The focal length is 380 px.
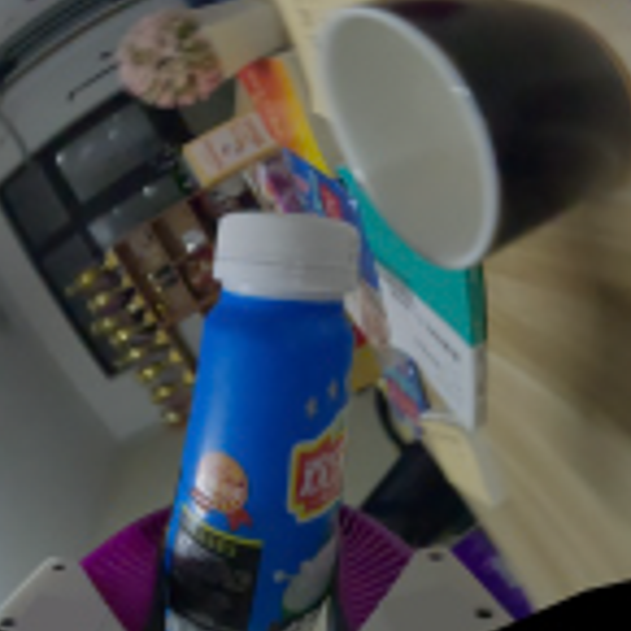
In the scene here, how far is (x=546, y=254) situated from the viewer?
0.652ft

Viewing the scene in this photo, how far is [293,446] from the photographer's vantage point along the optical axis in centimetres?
8.8

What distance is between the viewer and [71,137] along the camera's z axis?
8.683 ft

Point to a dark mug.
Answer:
(493, 110)

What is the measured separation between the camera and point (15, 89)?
2.25 metres

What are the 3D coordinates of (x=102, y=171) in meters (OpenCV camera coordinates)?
(-1.825, -1.348, 2.837)

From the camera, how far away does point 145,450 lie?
3216 mm

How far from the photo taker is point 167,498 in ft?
8.20

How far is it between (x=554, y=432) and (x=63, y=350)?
386.1 centimetres

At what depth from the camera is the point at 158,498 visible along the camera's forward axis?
251.8 cm

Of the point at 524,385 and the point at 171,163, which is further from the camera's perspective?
the point at 171,163

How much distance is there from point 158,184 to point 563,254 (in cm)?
335.6

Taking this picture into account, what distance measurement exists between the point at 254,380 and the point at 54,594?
8.1cm

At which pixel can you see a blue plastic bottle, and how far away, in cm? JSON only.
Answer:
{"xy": [271, 459], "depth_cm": 8.6}

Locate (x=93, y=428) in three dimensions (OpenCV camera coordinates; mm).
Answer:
(-2156, 1091, 3156)

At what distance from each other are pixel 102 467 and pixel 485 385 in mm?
3656

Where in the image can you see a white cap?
(285, 258)

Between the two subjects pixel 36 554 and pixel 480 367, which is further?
pixel 36 554

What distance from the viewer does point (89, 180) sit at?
9.266 ft

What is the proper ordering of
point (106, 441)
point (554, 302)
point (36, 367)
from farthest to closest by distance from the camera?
point (106, 441) > point (36, 367) > point (554, 302)
